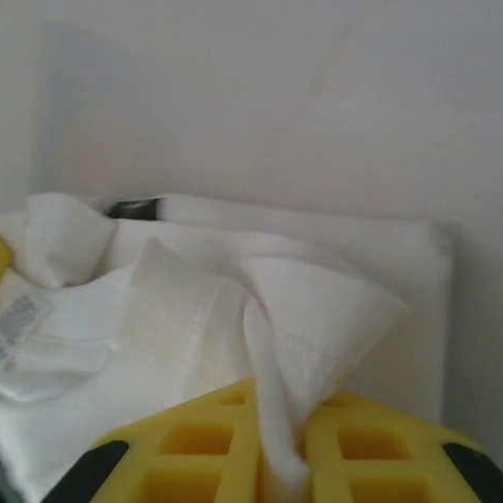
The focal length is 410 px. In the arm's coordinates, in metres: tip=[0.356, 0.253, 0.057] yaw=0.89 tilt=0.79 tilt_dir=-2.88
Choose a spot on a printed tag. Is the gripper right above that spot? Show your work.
Printed tag: at (14, 322)
Where the gripper would land: (357, 363)
Offset right in the image ≈ -0.126 m
Offset up in the image ≈ 0.003 m
Image right, in the arm's axes = (cos(yaw), sin(yaw)) = (cos(0.89), sin(0.89)) = (0.629, 0.777)
Image up, in the arm's axes = (-sin(yaw), cos(yaw)) = (-0.777, 0.629)
Move = offset right × image right + offset up × image up = -0.126 × (0.629, 0.777) + 0.003 × (-0.777, 0.629) = (-0.082, -0.096) m
Target = tip + move = (0.356, 0.253) + (-0.082, -0.096) = (0.274, 0.157) m
Distance to move = √((-0.082)² + (-0.096)²) = 0.126 m
Lined up (within 0.02 m)? 0.126 ≥ 0.02, so no
